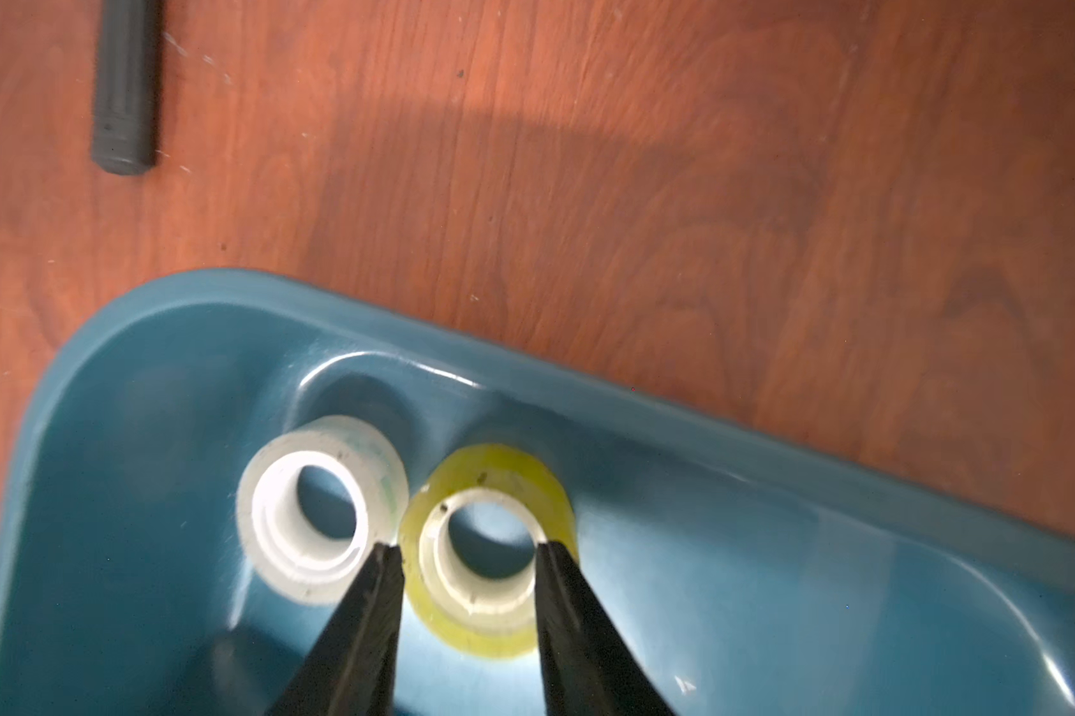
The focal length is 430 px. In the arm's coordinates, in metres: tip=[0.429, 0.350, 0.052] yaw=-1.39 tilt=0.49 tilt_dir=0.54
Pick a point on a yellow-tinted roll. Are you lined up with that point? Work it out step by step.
Yellow-tinted roll: pixel (489, 474)
Where the gripper would land: (497, 521)
Gap right in the image ≈ -0.001 m
Gap up in the image ≈ 0.015 m
Image right, in the arm's axes = (cos(yaw), sin(yaw)) = (cos(-1.39), sin(-1.39)) = (0.180, -0.984)
Image up, in the arm's axes = (-sin(yaw), cos(yaw)) = (0.984, 0.180)
Move = gap right · image right + gap up · image up = -0.001 · (0.180, -0.984) + 0.015 · (0.984, 0.180) = (0.015, 0.004) m
New position = tip + move = (0.429, 0.350) + (0.015, 0.004) = (0.444, 0.354) m
Distance to move = √(0.015² + 0.004²) = 0.016 m
Lined up (within 0.02 m)? 0.016 < 0.02, so yes
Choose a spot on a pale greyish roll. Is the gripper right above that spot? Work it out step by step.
Pale greyish roll: pixel (311, 501)
Where the gripper would land: (497, 521)
Gap right in the image ≈ -0.060 m
Gap up in the image ≈ -0.001 m
Image right, in the arm's axes = (cos(yaw), sin(yaw)) = (cos(-1.39), sin(-1.39)) = (0.180, -0.984)
Image up, in the arm's axes = (-sin(yaw), cos(yaw)) = (0.984, 0.180)
Move = gap right · image right + gap up · image up = -0.060 · (0.180, -0.984) + (-0.001) · (0.984, 0.180) = (-0.012, 0.059) m
New position = tip + move = (0.429, 0.350) + (-0.012, 0.059) = (0.417, 0.409) m
Distance to move = √((-0.012)² + 0.059²) = 0.060 m
Lined up (within 0.02 m)? 0.060 ≥ 0.02, so no
